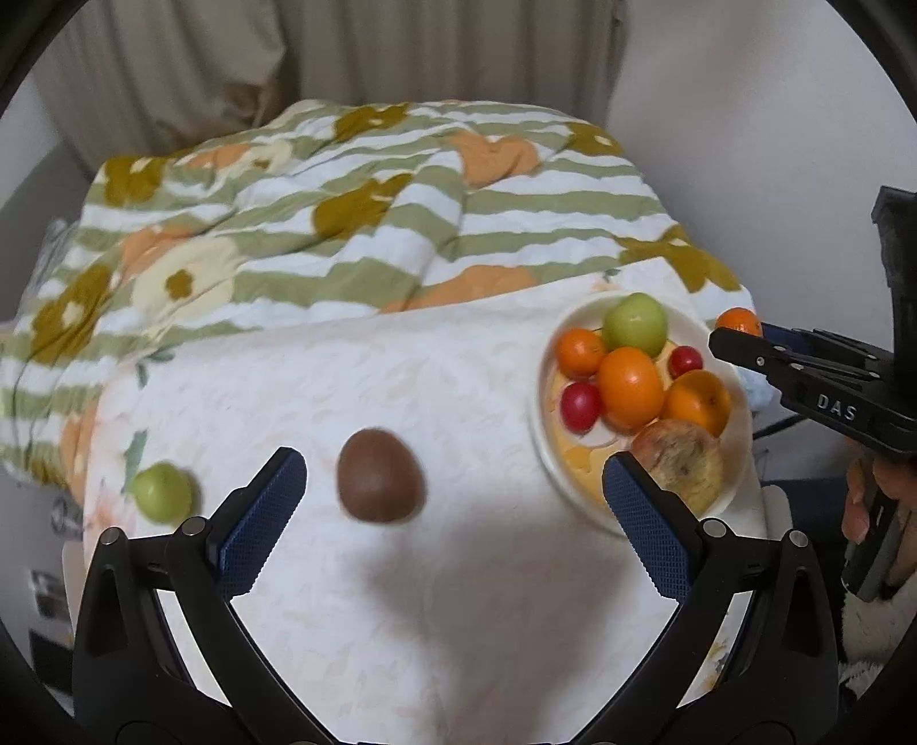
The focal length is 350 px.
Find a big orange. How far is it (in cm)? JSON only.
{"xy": [580, 350], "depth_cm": 24.3}
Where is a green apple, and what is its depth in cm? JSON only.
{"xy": [638, 321], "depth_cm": 24.0}
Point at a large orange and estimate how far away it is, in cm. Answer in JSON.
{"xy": [629, 381], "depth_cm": 21.0}
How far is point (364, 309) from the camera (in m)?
0.46
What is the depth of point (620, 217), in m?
0.66
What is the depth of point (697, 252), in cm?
47.8
